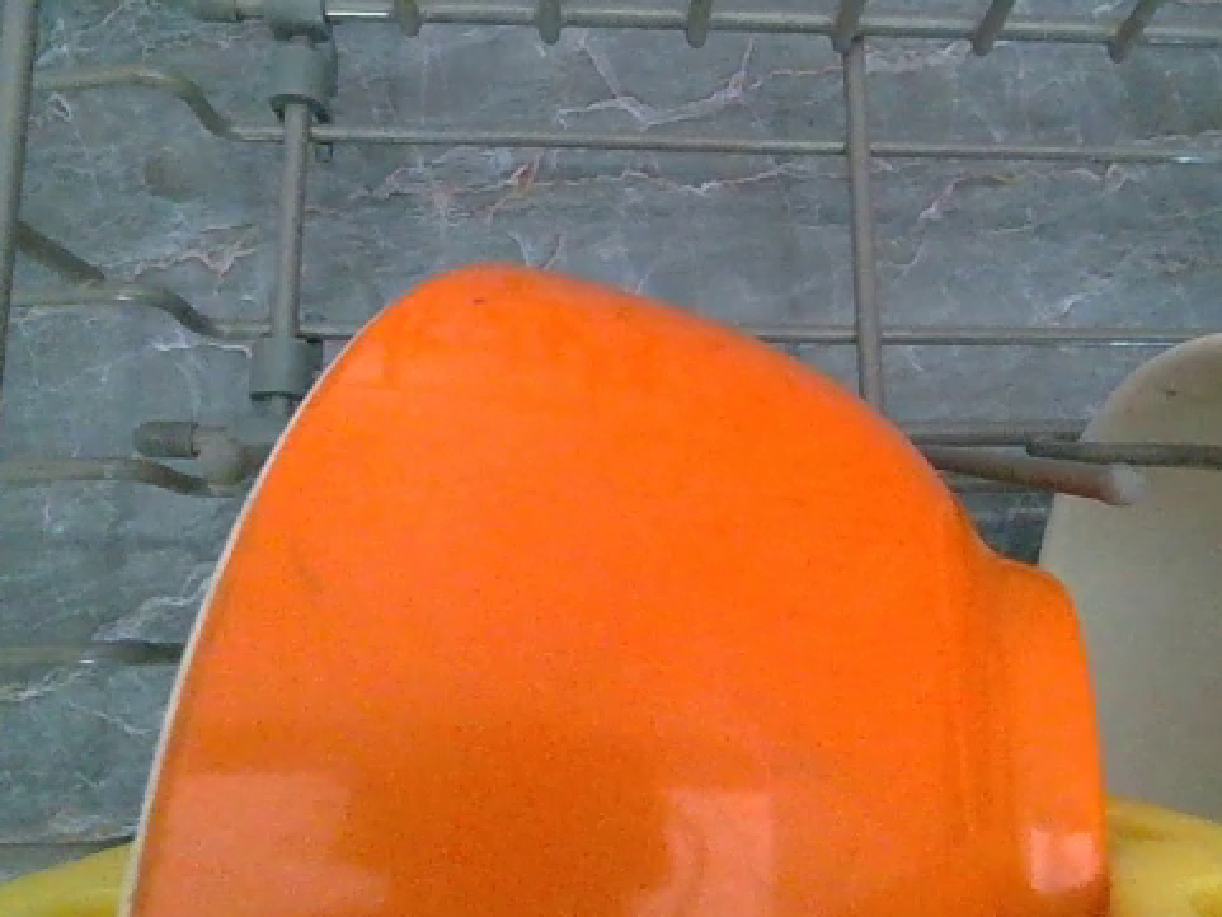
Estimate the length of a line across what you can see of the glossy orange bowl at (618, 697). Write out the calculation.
Real size ≈ 6.5 cm
Opposite edges: (181, 673), (1086, 673)
Size in pixels = 1086 − 181 = 905 px
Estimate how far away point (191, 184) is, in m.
0.220
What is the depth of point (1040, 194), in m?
0.236
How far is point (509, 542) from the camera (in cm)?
6.7
